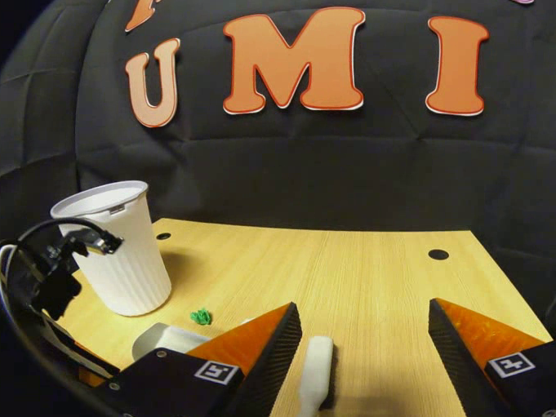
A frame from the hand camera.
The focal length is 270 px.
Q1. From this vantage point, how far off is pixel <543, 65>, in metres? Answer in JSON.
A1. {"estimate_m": 0.373}

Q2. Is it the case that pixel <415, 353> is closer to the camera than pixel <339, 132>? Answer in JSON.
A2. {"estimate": true}

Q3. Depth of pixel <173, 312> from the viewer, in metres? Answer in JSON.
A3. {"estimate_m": 0.446}

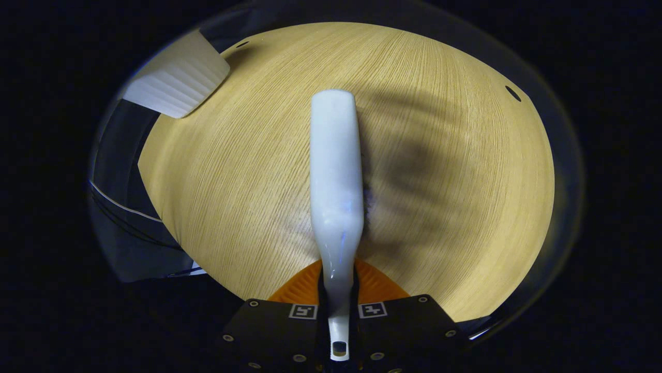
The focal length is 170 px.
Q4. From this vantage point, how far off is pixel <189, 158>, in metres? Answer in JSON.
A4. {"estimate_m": 0.170}

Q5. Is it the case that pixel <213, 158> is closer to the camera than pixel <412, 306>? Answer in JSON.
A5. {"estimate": false}

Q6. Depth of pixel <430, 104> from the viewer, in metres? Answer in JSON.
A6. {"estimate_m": 0.126}

